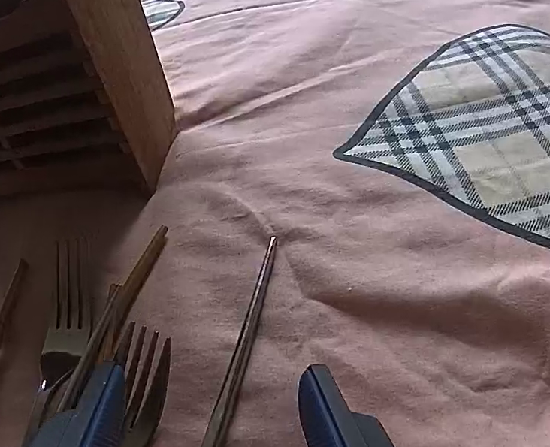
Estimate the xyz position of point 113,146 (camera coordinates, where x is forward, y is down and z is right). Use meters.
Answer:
(0.212, -0.038, -0.077)

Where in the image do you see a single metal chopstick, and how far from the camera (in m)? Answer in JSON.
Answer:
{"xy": [245, 348], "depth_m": 0.162}

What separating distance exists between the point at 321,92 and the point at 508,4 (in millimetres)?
204

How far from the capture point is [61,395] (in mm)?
157

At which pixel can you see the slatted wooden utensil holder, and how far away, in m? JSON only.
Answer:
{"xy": [42, 100], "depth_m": 0.191}

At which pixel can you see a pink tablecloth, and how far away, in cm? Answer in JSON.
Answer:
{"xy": [463, 340], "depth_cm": 14.9}

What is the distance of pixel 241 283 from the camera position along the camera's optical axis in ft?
0.601

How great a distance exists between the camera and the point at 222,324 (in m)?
0.171

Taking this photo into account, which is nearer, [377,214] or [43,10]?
[43,10]

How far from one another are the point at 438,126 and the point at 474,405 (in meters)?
0.146

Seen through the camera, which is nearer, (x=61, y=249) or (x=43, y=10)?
(x=43, y=10)

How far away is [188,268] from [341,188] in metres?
0.078

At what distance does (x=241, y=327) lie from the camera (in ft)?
0.554

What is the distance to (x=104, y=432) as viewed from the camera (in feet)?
0.288

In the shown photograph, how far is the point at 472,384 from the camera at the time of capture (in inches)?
5.43

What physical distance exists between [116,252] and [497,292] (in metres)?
0.164

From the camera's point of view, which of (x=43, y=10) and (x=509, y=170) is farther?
(x=509, y=170)

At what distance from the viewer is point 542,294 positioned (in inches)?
6.00

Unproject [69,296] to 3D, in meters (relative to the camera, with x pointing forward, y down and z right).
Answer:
(0.190, 0.032, -0.091)

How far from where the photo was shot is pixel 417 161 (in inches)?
8.46
